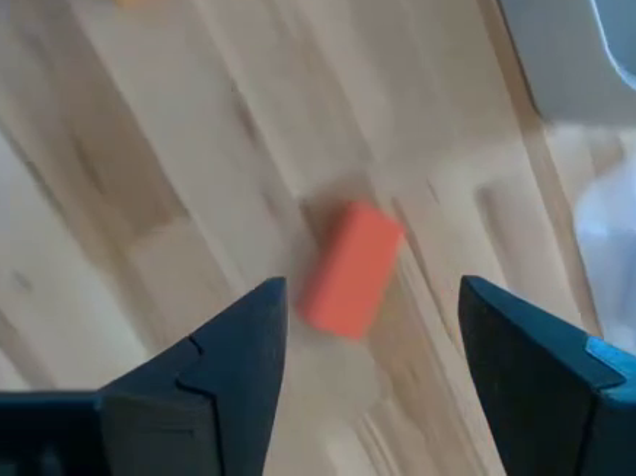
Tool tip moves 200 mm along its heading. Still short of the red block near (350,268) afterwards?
No.
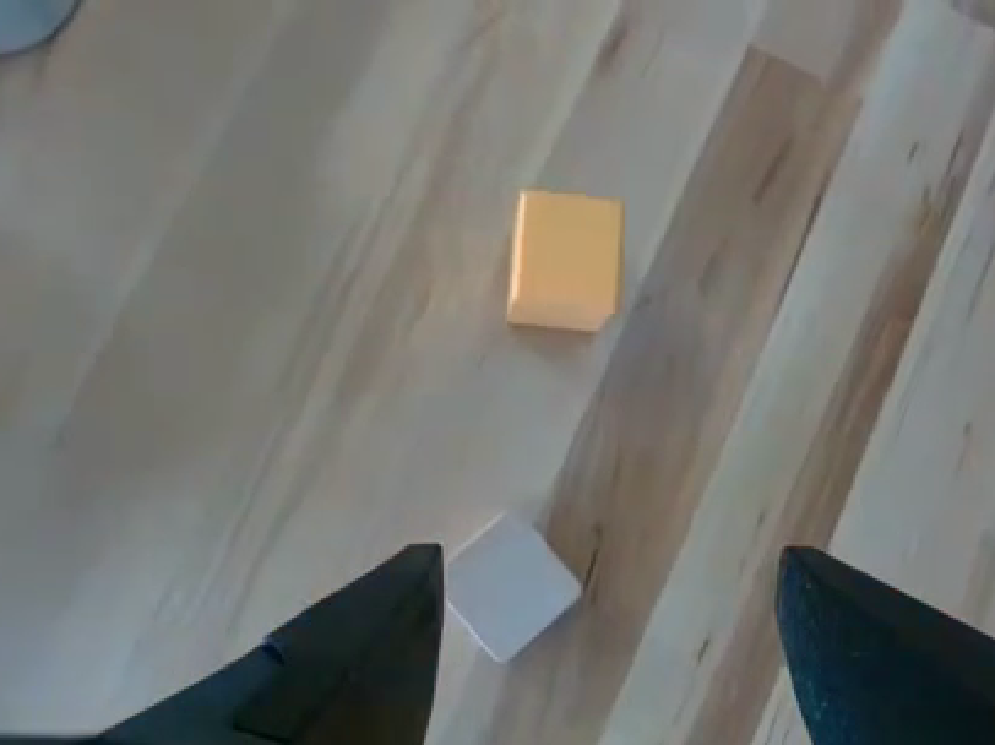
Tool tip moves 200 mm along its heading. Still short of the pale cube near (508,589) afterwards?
No.
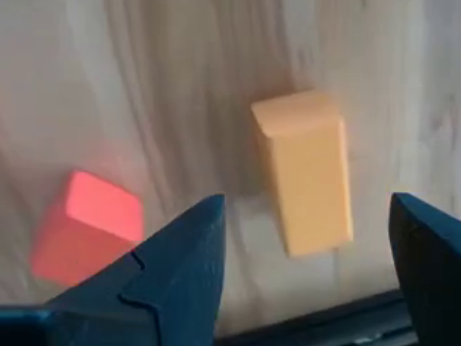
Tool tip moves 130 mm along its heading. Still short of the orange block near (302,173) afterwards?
No.
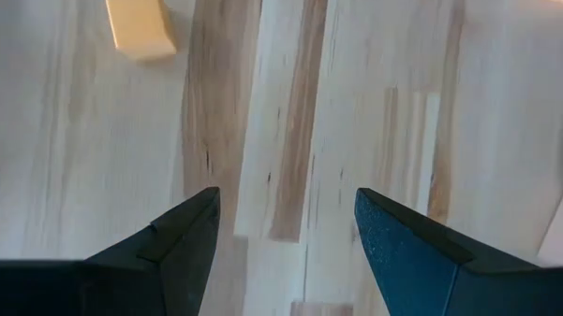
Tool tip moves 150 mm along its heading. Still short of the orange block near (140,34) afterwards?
No.
